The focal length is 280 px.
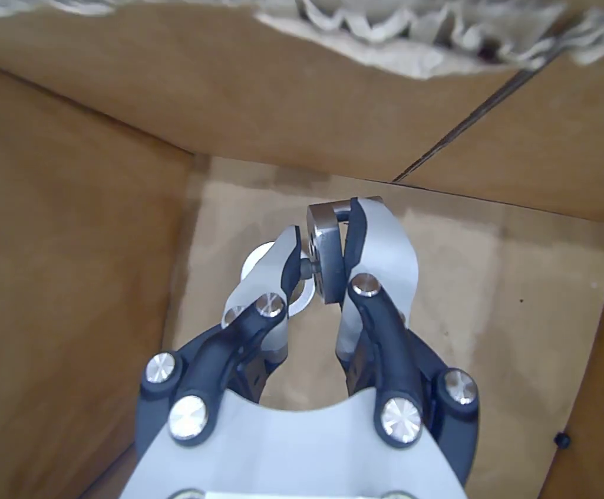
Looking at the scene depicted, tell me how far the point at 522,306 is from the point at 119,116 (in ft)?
0.835

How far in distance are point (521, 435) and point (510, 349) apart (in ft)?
0.199

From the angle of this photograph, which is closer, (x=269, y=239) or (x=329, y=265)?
(x=329, y=265)

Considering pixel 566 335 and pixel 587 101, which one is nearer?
pixel 587 101

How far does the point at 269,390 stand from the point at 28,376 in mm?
135

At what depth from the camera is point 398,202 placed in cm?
18.4

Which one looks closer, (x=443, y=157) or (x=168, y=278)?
(x=443, y=157)

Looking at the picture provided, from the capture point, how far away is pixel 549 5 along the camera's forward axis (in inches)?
1.26

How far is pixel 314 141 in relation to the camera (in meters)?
0.116

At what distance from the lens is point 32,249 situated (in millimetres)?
110

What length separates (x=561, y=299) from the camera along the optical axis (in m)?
0.174

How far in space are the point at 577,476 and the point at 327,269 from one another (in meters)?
0.214

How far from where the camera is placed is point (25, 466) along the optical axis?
12.4cm

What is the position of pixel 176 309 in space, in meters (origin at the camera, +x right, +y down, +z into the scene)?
(-0.095, 0.045, 0.214)

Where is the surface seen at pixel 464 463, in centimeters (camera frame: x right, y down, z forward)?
(3.4, 4.6, 6.0)

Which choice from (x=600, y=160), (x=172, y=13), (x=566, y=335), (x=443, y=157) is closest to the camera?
(x=172, y=13)

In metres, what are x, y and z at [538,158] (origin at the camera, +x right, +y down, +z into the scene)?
(0.077, -0.029, 0.084)

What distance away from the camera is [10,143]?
3.59 inches

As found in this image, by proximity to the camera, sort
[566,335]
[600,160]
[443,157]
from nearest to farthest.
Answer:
1. [600,160]
2. [443,157]
3. [566,335]

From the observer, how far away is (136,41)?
0.057 metres

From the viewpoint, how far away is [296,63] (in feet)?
0.187

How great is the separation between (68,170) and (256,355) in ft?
0.371

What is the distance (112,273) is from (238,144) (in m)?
0.099
